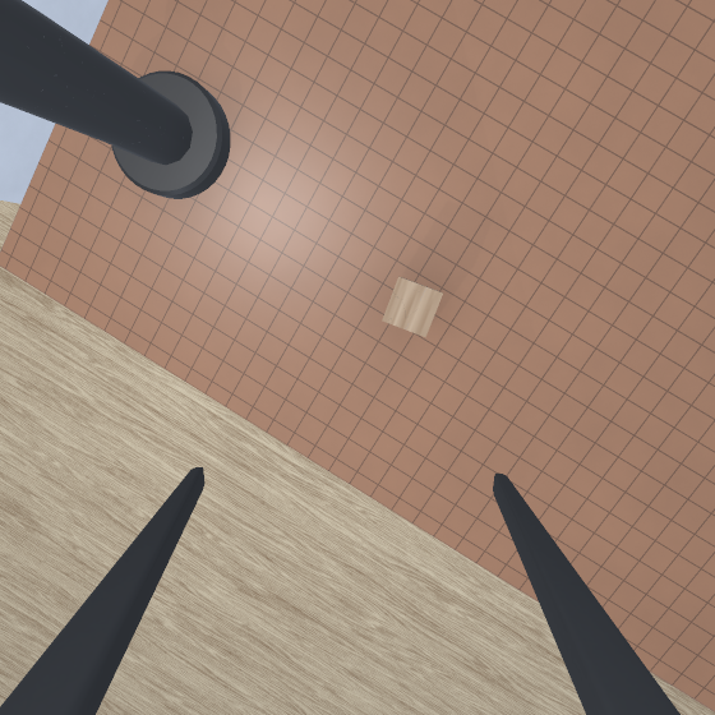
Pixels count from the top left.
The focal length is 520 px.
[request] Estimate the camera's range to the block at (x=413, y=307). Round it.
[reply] Depth: 37 cm.
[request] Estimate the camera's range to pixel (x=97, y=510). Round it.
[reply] Depth: 152 cm.
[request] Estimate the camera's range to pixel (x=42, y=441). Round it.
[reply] Depth: 151 cm.
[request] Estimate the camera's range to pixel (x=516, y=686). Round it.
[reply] Depth: 143 cm.
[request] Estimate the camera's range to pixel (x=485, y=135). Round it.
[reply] Depth: 38 cm.
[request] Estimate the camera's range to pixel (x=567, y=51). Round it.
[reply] Depth: 37 cm.
